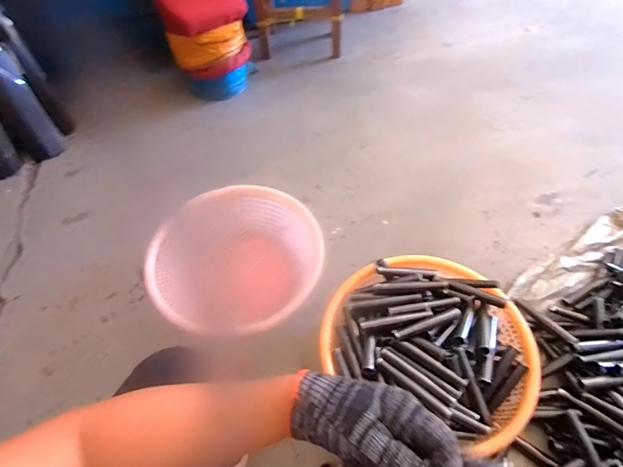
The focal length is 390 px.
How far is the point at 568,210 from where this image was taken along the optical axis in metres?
1.08

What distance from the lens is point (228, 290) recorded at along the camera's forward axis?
937 millimetres

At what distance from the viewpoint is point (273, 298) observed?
0.95 metres

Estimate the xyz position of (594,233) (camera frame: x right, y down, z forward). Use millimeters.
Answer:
(741, 1, 1016)

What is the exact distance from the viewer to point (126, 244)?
3.534 feet

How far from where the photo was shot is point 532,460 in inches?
28.76

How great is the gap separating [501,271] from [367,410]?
0.81 m

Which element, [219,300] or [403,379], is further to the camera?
[219,300]

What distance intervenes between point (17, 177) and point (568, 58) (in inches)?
79.73

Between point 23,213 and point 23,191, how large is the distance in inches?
3.73

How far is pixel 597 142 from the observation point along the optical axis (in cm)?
124.8

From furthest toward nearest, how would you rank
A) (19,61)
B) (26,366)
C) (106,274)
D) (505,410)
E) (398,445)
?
(19,61), (106,274), (26,366), (505,410), (398,445)

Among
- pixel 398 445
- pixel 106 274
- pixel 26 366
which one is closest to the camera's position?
pixel 398 445

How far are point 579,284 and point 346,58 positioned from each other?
1154 mm

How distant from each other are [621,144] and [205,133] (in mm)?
1354

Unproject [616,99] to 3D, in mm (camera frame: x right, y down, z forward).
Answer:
(1078, -475, 1370)

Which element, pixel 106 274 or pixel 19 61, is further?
pixel 19 61

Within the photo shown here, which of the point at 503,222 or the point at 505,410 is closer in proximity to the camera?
the point at 505,410

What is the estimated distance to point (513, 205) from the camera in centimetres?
110.2

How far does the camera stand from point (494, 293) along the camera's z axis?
0.81 metres

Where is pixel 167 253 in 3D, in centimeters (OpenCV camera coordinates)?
(-34.3, 4.7, 92.2)

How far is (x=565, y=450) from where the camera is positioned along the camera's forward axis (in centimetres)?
71.6

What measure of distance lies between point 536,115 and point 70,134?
1613mm
